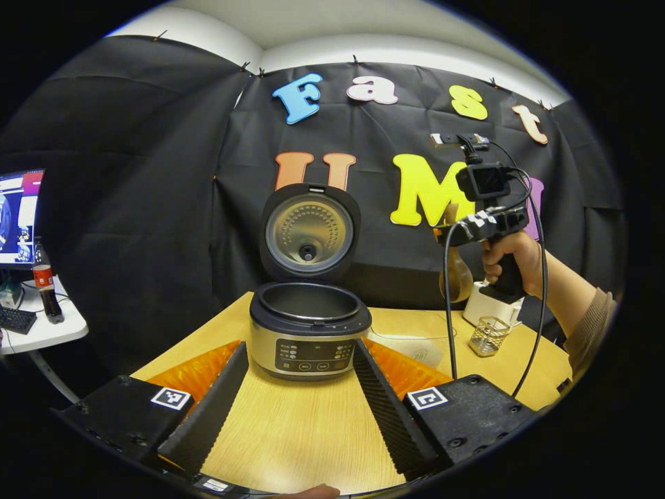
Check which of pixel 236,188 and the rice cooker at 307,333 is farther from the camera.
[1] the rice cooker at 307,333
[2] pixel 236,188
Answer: [2]
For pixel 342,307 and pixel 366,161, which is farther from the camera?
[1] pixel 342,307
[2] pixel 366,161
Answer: [2]
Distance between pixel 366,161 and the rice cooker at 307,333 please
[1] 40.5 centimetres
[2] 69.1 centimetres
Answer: [2]
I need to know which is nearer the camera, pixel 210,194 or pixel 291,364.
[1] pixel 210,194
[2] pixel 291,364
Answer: [2]
